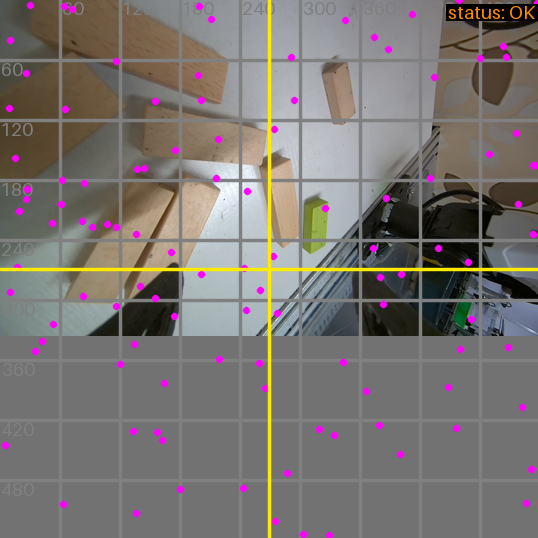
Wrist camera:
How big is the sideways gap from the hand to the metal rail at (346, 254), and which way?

right: 13.3cm

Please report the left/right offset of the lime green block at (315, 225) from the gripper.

right: 5.9cm

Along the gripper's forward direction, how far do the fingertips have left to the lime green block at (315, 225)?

11.2cm

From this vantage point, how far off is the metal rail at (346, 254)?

31.7cm

